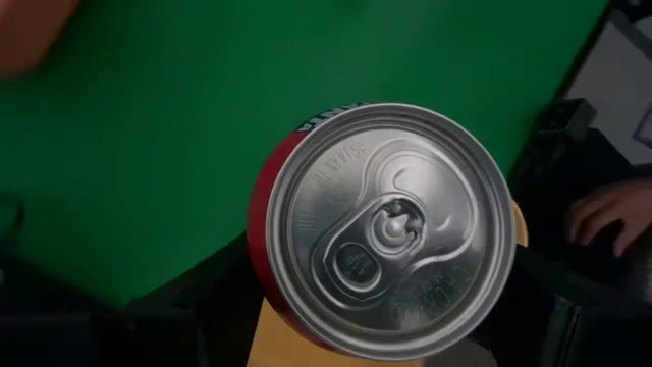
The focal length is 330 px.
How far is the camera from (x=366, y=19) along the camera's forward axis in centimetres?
35.8

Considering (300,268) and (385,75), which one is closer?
(300,268)

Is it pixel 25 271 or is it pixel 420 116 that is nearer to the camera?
pixel 420 116

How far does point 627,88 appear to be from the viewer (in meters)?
0.455

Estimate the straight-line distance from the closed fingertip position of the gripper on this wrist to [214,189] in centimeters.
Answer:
25.8

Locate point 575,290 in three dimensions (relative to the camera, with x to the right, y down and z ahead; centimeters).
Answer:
(4.9, 2.0, 6.4)

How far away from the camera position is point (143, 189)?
1.050 ft

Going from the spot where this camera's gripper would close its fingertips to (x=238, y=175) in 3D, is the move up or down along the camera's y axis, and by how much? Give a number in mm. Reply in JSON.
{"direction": "up", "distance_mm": 30}

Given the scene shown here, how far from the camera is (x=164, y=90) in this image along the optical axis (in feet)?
1.049

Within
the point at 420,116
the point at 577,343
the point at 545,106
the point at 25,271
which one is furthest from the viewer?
the point at 545,106

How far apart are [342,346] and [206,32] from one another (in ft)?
1.114

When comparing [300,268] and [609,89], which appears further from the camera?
[609,89]

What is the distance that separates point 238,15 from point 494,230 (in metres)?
0.338

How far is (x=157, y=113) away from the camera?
0.319 m

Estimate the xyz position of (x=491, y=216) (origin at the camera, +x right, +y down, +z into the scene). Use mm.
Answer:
(39, 7, 78)

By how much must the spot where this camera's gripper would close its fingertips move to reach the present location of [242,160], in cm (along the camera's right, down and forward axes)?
(-9.8, -4.5, 22.9)

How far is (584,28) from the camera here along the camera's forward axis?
1.365 ft

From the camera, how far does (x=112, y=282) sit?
12.53 inches

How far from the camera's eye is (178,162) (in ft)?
1.069

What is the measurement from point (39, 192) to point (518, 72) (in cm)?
53.0

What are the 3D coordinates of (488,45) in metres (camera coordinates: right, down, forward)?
(0.191, -0.168, 0.390)

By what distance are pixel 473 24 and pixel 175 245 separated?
0.412 m

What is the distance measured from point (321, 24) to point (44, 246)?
346 mm

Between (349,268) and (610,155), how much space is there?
20.74 inches

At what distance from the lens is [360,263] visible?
75 millimetres

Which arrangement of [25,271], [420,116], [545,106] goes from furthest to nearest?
1. [545,106]
2. [25,271]
3. [420,116]

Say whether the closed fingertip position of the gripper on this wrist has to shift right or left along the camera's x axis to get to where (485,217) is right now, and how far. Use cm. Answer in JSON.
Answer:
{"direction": "right", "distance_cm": 2.7}
